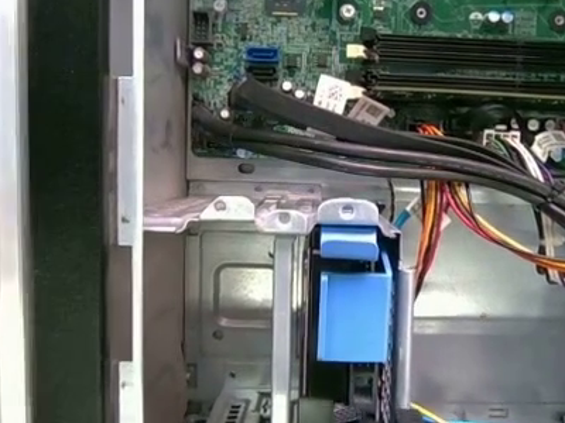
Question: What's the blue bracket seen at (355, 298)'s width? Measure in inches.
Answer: 0.9 inches

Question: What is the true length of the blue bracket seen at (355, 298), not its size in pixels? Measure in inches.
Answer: 1.6 inches

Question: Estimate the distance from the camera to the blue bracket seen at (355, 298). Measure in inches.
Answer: 6.5 inches

